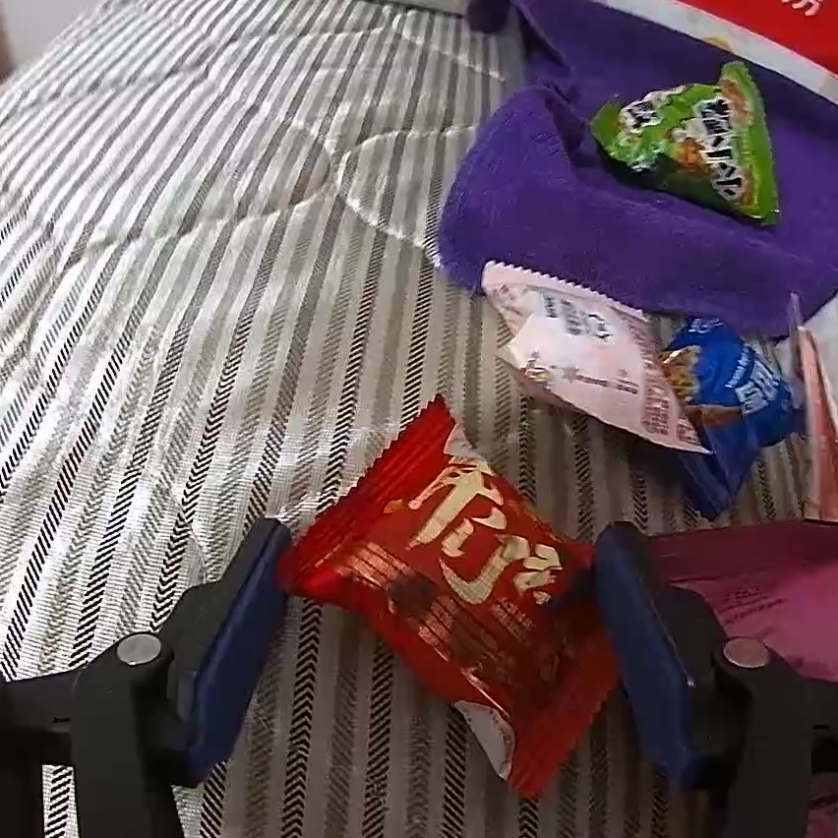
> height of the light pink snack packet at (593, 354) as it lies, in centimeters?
~2.9 centimetres
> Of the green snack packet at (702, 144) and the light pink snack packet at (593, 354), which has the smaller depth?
The light pink snack packet
